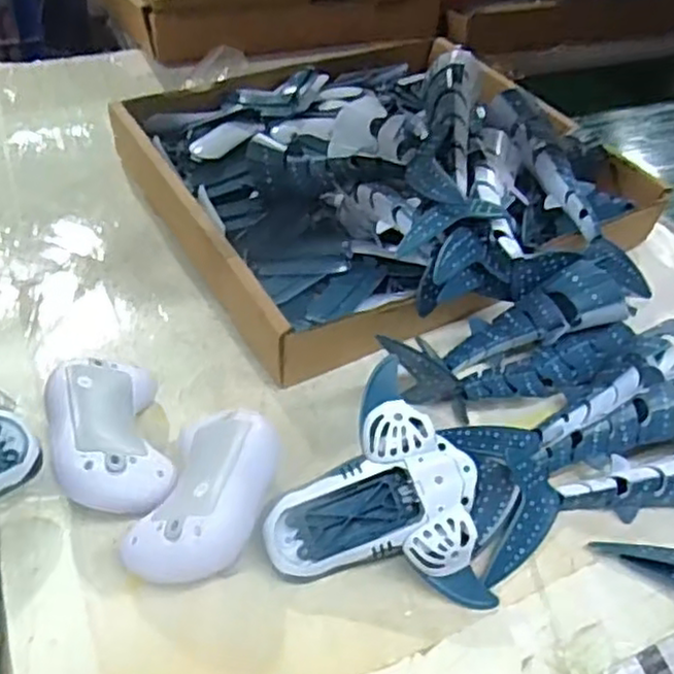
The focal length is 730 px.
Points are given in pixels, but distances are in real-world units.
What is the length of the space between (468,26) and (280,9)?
0.249 metres

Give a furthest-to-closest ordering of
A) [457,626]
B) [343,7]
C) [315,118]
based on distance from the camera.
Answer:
1. [343,7]
2. [315,118]
3. [457,626]

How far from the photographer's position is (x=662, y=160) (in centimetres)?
83.2

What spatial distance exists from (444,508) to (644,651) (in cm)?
13.3

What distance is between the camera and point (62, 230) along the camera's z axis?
2.101ft

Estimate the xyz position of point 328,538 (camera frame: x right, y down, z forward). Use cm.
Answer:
(-0.5, 11.2, 40.5)

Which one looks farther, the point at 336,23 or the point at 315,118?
the point at 336,23

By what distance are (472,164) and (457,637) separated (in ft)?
1.107

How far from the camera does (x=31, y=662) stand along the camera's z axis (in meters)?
0.372

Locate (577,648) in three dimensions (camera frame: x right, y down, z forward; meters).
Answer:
(0.131, 0.169, 0.393)

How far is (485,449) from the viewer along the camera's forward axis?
0.490 meters

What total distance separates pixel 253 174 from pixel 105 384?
23.7 centimetres

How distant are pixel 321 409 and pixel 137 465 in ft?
0.451

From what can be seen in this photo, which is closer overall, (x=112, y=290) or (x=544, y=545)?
(x=544, y=545)

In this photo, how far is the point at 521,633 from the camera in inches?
15.64

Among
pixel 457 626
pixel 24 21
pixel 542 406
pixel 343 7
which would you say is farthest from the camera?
pixel 24 21

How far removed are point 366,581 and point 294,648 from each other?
0.057 m

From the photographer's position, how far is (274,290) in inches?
22.48

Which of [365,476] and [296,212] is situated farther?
[296,212]

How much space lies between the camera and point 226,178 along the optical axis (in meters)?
0.647

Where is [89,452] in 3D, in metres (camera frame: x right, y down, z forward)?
(-0.139, 0.065, 0.411)

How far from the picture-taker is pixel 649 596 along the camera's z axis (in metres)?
0.417

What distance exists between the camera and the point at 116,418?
450mm
